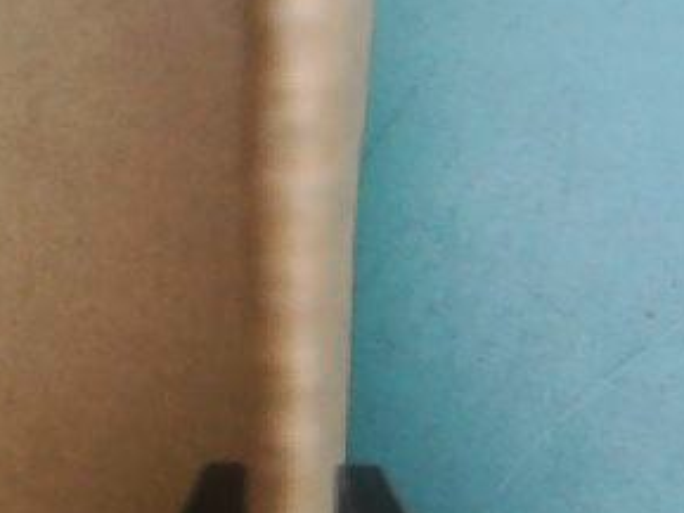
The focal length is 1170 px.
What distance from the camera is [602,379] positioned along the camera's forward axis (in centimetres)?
29.4

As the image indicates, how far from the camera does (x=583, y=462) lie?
0.291 m

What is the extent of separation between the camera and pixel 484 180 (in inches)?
11.85

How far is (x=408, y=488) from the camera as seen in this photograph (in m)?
0.292

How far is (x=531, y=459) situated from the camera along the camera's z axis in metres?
0.292

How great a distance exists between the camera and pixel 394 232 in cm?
30.0

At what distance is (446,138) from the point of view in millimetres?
302

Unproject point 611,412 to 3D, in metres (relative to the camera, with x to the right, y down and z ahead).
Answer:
(0.066, 0.038, 0.293)

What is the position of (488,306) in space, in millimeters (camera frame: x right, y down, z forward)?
(37, 13, 297)

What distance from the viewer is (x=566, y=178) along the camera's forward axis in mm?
301

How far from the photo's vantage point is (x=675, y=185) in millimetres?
300
